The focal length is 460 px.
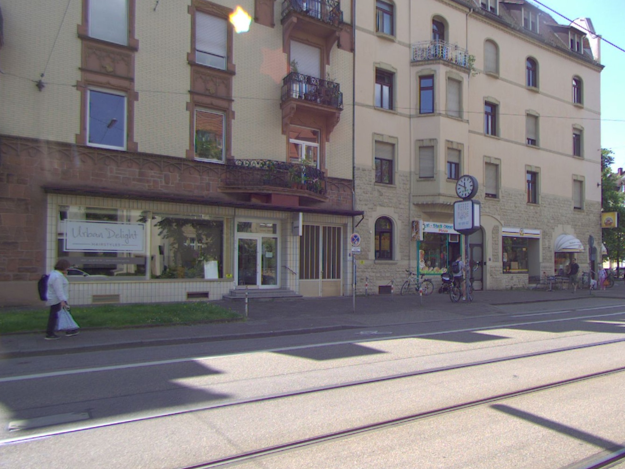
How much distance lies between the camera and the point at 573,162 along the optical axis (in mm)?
29753

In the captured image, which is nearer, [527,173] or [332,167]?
[332,167]

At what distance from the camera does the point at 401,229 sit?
73.0 feet

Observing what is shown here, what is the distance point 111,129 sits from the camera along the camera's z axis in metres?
19.3

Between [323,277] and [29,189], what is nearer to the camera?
[29,189]

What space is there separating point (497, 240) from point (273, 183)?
47.3 ft

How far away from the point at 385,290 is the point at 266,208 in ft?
22.7

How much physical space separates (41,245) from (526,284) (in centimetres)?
2419

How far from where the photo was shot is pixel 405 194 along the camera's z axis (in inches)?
885

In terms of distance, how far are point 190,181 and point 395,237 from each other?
983 cm

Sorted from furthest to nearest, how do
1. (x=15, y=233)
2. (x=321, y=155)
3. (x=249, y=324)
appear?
(x=321, y=155)
(x=15, y=233)
(x=249, y=324)

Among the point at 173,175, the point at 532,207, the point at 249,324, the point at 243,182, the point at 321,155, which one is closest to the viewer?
the point at 249,324

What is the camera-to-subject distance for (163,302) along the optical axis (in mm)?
14064

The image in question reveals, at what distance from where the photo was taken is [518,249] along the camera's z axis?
3374 centimetres

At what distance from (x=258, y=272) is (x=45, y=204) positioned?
7647 mm

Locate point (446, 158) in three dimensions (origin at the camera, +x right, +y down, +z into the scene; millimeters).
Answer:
(6777, -3697, 22670)

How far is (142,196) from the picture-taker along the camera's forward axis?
16653 mm

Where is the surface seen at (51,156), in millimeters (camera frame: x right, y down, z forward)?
(-8208, -2345, 15677)

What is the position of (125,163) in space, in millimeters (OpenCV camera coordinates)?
(-6366, -2323, 16661)

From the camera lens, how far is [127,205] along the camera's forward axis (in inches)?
651

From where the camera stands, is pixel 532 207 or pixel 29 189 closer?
pixel 29 189

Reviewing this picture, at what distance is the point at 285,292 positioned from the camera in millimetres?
18263

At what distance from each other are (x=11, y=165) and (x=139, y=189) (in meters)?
3.57
